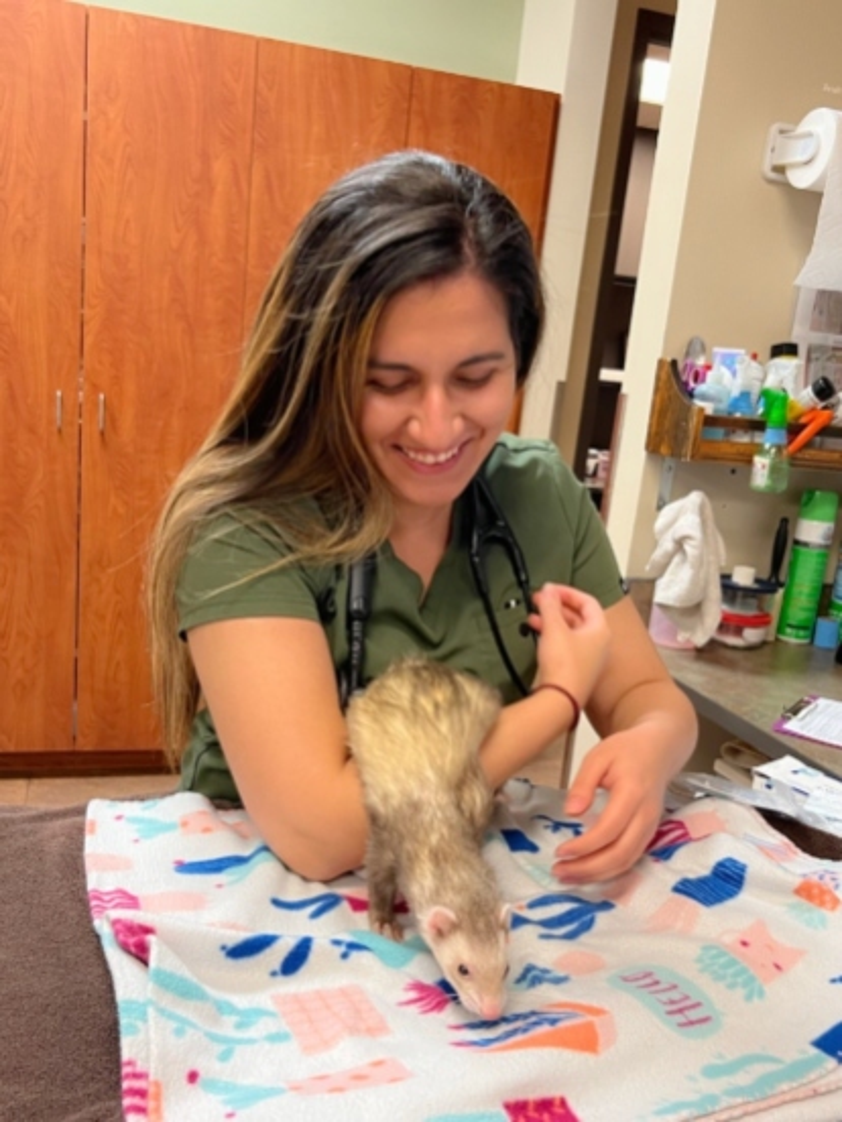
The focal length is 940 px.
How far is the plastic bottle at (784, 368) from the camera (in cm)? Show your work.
Edge pixels: (795, 342), (788, 394)
True span ≈ 12.1 cm
Span in pixels = √((795 − 788)² + (394 − 342)²) = 52 px
Distance = focal length × true span ÷ span in pixels = 940 × 12.1 ÷ 52 = 218.7 cm
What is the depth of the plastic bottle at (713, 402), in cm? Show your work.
Edge pixels: (718, 367), (705, 437)
True span ≈ 16.5 cm
Span in pixels = √((718 − 705)² + (437 − 367)²) = 71 px
Distance = focal length × true span ÷ span in pixels = 940 × 16.5 ÷ 71 = 218.5 cm
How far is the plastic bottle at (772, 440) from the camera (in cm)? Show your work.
Edge pixels: (777, 388), (767, 493)
True span ≈ 23.7 cm
Span in pixels = √((777 − 767)² + (493 − 388)²) = 105 px
Distance = focal length × true span ÷ span in pixels = 940 × 23.7 ÷ 105 = 212.2 cm
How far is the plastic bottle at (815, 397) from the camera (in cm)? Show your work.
Edge pixels: (788, 405), (835, 388)
True span ≈ 11.5 cm
Span in pixels = √((835 − 788)² + (405 − 388)²) = 50 px
Distance = focal length × true span ÷ span in pixels = 940 × 11.5 ÷ 50 = 216.2 cm
